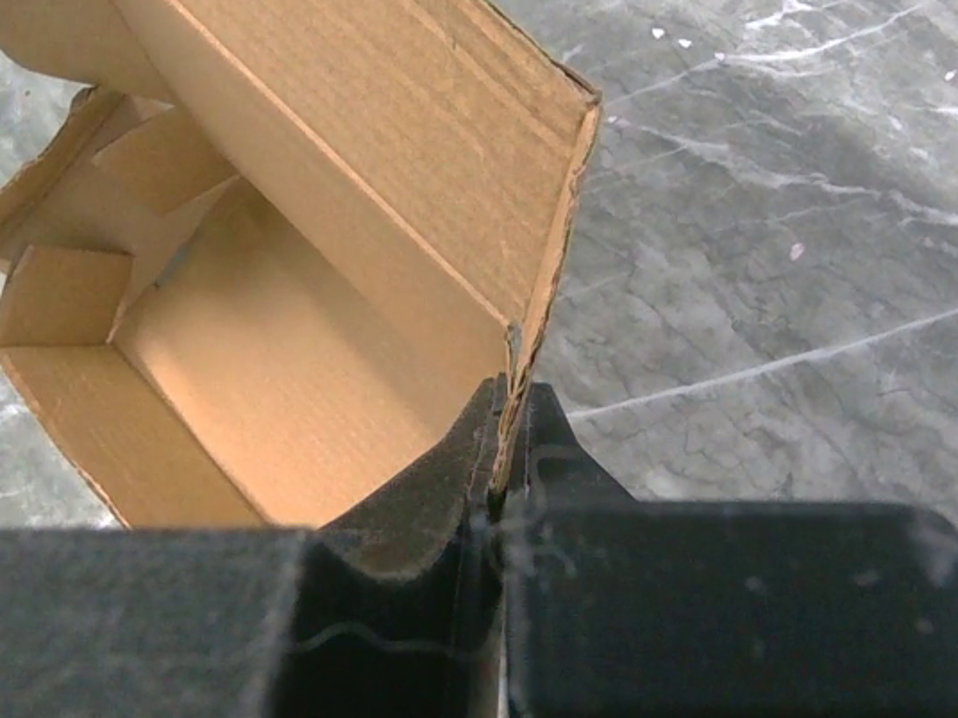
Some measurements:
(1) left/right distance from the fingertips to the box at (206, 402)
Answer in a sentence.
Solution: For the fingers to line up with the box at (206, 402), the hand should shift 12 centimetres to the left.
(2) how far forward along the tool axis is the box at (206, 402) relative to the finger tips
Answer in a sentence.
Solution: The forward distance from the fingertips along the gripper's axis to the box at (206, 402) is 8 centimetres.
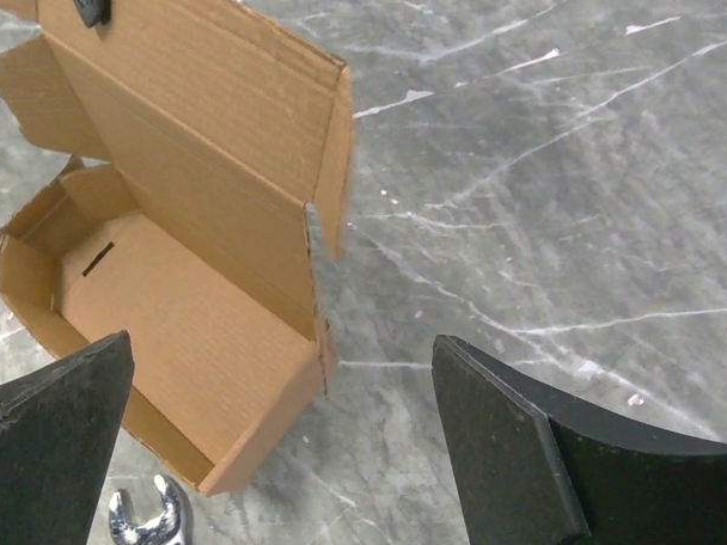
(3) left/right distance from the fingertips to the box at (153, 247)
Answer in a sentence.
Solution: For the fingers to line up with the box, the hand should shift 10 centimetres to the left.
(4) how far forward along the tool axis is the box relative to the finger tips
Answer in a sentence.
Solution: The forward distance from the fingertips along the gripper's axis to the box is 17 centimetres.
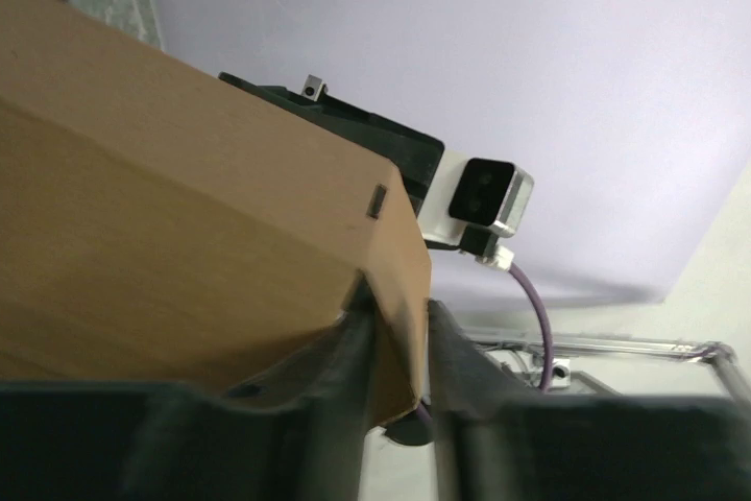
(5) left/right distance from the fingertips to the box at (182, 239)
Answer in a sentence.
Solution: For the fingers to line up with the box, the hand should shift 5 centimetres to the left.
